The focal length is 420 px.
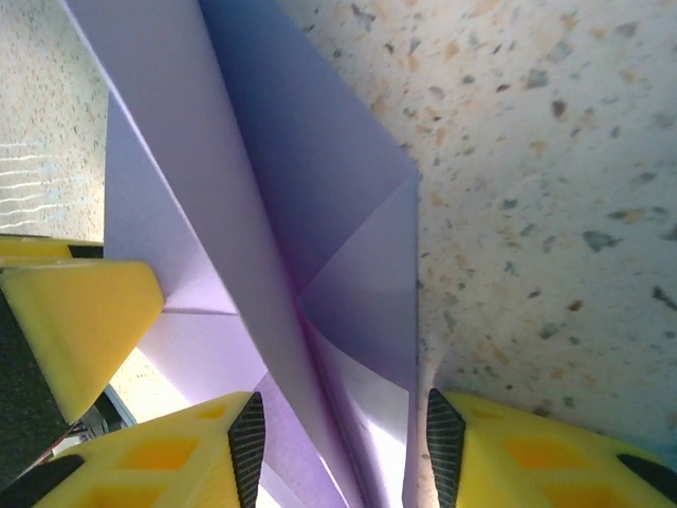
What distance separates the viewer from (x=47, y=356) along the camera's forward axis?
0.277 feet

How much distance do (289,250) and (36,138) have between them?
10.02 inches

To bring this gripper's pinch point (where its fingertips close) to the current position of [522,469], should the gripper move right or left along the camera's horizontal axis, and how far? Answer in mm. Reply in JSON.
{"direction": "right", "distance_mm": 25}

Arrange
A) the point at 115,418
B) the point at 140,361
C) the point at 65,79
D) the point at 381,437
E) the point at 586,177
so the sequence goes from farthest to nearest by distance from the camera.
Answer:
the point at 115,418
the point at 140,361
the point at 65,79
the point at 381,437
the point at 586,177

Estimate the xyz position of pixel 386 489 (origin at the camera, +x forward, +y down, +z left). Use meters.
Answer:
(0.110, 0.062, -0.012)

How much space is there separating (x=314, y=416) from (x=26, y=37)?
260 millimetres

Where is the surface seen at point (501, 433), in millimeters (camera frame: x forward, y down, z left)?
(69, 29, -27)

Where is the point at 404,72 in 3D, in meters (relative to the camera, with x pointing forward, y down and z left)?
(0.078, -0.035, -0.012)

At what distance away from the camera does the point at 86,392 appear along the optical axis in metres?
0.090

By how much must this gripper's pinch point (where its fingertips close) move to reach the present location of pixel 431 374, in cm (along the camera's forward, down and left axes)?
(0.1, -0.8, -1.9)

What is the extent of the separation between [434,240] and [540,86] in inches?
1.31

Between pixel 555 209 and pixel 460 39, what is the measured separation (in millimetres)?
33

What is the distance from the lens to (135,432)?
0.070 m

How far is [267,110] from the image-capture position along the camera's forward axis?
0.338ft

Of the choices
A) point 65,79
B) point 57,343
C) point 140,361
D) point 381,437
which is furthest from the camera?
point 140,361

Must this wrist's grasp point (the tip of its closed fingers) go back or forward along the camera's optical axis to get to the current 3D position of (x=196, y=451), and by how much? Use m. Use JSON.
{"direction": "back", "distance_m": 0.028}

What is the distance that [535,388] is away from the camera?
78 mm

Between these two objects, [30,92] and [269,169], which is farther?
[30,92]

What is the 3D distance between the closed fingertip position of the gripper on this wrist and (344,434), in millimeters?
25

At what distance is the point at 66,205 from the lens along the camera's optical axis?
26.2 cm

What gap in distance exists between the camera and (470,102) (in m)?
0.072

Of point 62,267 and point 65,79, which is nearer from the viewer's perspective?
point 62,267

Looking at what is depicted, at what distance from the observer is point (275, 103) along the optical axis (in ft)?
0.331

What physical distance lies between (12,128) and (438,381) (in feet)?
1.198

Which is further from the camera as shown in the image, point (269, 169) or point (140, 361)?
point (140, 361)

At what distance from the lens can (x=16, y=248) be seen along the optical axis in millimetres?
130

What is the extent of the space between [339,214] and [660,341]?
6.5 cm
